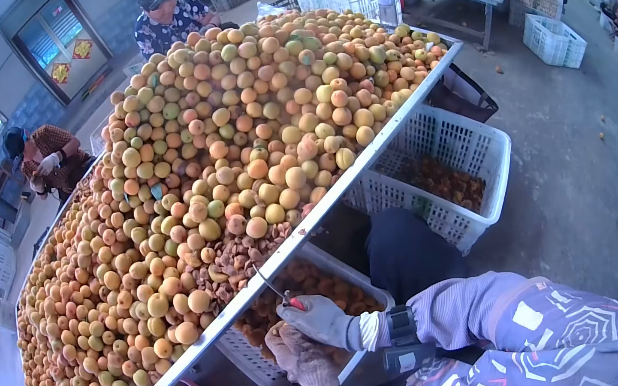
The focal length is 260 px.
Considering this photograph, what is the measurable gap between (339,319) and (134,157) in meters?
0.572

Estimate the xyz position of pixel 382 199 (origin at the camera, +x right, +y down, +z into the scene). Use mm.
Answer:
(232, 19, 813)

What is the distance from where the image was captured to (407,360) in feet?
0.870

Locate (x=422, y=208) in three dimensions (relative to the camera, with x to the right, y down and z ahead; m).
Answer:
(0.330, 0.041, 0.718)

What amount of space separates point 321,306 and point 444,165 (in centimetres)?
82.0

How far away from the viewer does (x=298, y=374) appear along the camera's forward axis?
0.315 metres

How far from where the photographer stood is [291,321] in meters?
0.346

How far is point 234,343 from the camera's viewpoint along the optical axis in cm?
63.4

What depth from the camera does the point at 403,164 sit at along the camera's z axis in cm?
104.8

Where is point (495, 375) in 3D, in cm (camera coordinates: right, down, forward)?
(19.5, 18.1, 16.9)

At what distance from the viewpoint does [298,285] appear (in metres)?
0.748

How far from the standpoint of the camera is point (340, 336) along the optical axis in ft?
1.038

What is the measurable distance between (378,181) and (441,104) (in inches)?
16.28

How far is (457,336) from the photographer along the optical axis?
0.856 ft

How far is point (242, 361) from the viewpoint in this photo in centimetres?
55.0

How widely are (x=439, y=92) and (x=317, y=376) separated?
96.5 centimetres
